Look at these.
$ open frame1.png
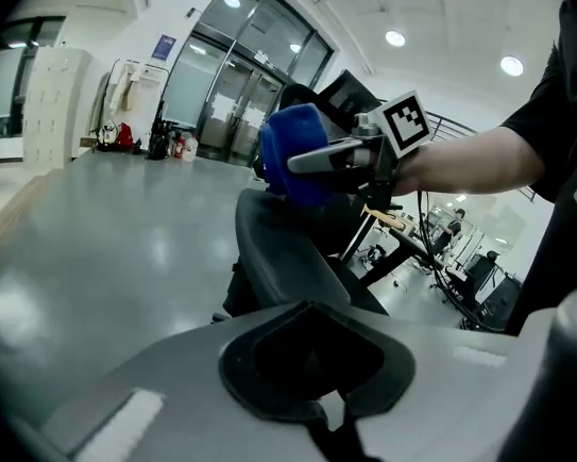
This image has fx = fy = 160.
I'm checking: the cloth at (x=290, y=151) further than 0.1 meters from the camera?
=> yes
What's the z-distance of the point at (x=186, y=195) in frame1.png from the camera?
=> 1.90 meters
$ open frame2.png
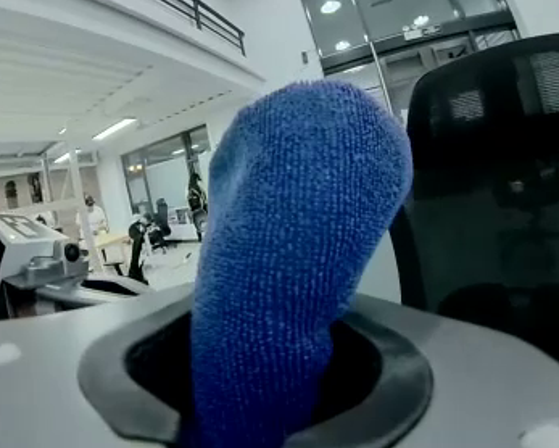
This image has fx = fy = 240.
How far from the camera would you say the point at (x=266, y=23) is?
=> 3.35 meters
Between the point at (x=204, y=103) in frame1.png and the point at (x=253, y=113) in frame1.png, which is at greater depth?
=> the point at (x=253, y=113) in frame1.png
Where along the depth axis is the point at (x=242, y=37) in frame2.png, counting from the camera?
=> 3.53 meters
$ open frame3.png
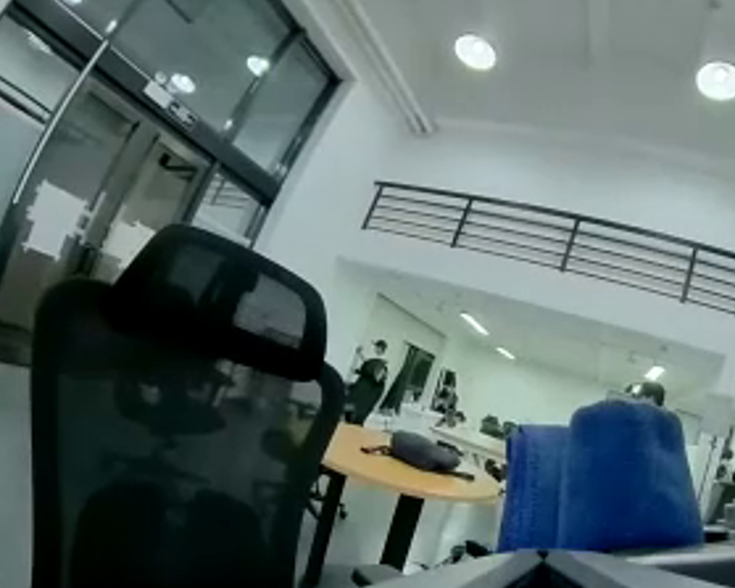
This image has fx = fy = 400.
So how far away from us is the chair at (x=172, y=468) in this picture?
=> 0.61 meters
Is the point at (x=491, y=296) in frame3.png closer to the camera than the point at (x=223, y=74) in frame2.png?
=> no
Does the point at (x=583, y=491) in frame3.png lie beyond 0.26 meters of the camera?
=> no
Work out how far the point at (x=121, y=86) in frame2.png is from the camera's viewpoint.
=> 2.58 meters
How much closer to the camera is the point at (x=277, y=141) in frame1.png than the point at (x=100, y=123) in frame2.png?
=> 3.09 meters
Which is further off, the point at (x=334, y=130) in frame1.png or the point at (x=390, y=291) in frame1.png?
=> the point at (x=390, y=291) in frame1.png
